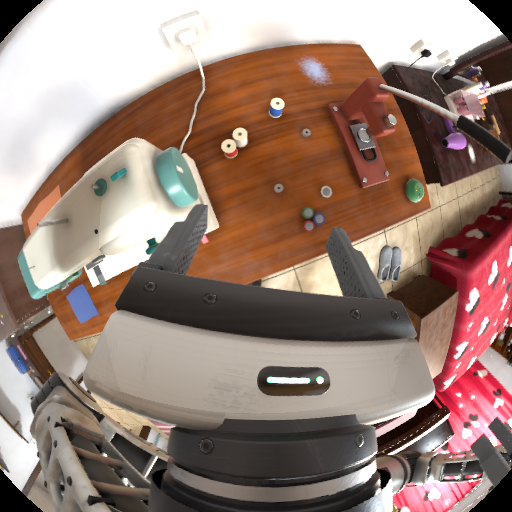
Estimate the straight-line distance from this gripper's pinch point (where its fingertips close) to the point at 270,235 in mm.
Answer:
331

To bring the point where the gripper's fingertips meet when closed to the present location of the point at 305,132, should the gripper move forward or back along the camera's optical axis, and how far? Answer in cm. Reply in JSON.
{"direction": "forward", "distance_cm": 26.1}

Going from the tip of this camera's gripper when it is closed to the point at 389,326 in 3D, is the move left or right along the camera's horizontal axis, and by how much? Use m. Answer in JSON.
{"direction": "right", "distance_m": 0.039}

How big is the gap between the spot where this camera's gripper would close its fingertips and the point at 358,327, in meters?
0.106

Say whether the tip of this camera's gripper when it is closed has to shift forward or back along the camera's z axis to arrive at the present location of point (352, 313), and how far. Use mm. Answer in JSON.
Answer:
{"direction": "back", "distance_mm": 87}

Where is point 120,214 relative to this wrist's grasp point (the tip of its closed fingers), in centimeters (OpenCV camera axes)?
(-16.4, -2.4, 3.7)

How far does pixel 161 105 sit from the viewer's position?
1.279ft

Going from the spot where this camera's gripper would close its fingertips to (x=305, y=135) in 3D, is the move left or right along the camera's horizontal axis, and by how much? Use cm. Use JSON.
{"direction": "right", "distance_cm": 10.8}

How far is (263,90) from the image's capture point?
392 millimetres

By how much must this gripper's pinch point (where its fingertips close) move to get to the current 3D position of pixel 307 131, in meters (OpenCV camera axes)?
(0.114, -0.279, 0.261)

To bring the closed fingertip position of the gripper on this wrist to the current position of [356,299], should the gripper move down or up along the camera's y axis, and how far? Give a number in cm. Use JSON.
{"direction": "down", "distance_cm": 4.0}

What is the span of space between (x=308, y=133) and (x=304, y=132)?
1.0cm

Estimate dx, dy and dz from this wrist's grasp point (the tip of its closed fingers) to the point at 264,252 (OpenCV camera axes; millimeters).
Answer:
(10, 14, 338)

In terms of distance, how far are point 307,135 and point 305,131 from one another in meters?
0.012

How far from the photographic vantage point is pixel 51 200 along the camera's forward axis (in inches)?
16.73

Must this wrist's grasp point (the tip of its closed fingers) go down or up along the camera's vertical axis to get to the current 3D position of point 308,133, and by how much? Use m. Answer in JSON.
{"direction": "up", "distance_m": 0.274}

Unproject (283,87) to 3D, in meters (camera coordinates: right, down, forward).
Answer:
(0.072, -0.439, 0.390)

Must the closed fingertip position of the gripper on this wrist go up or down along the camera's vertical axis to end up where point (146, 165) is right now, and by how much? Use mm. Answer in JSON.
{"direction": "up", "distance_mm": 83}

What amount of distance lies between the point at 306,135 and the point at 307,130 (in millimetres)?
15

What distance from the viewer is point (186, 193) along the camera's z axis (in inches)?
8.76
